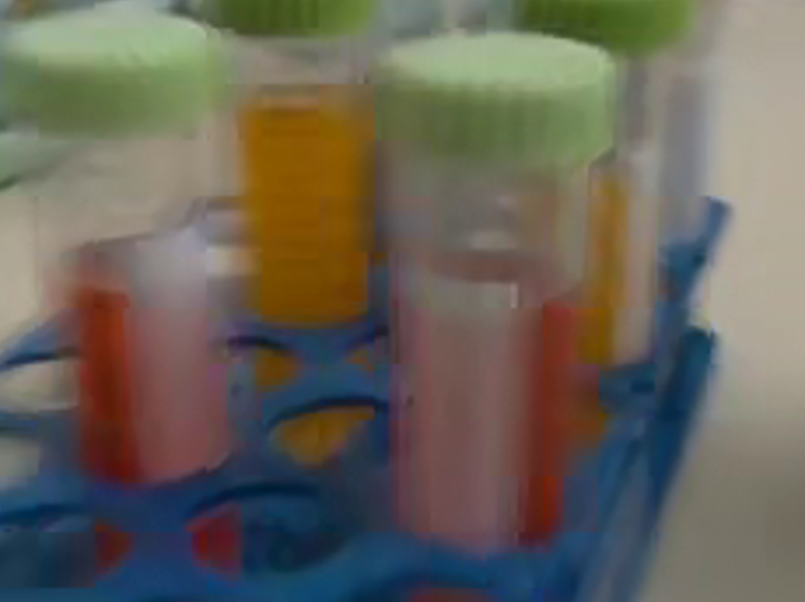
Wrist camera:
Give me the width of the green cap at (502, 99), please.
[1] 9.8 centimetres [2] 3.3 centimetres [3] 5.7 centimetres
2
